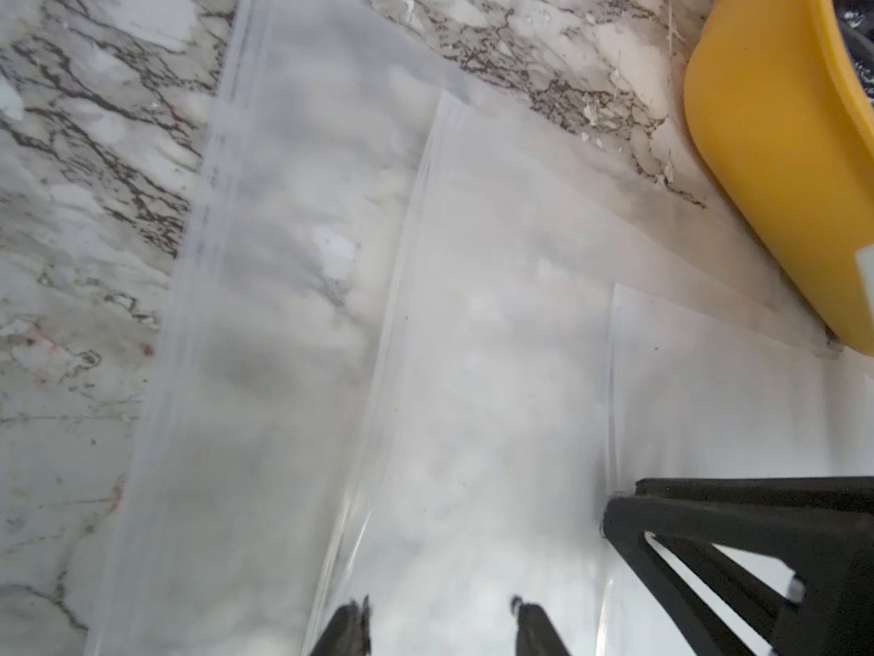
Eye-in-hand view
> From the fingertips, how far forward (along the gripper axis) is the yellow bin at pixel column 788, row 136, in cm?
About 16.2 centimetres along the axis.
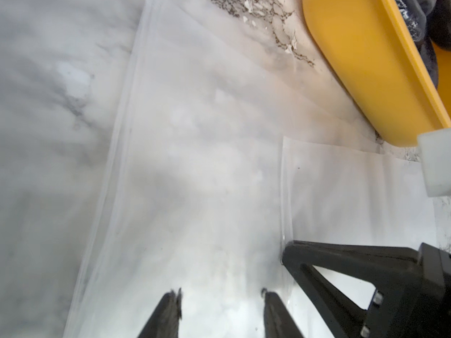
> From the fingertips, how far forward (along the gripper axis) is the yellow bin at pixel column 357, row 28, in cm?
About 15.7 centimetres along the axis.
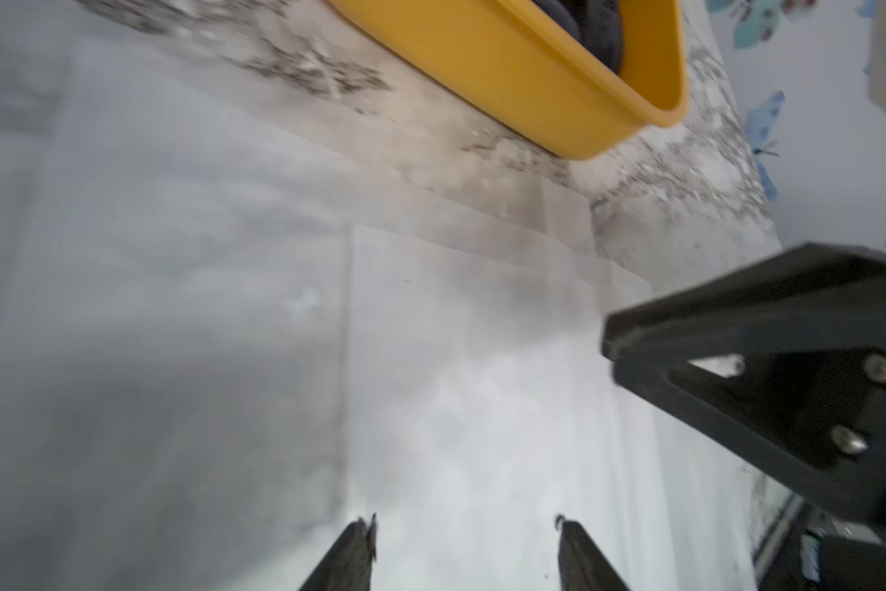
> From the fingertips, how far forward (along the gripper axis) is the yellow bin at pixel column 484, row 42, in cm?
About 16.1 centimetres along the axis.
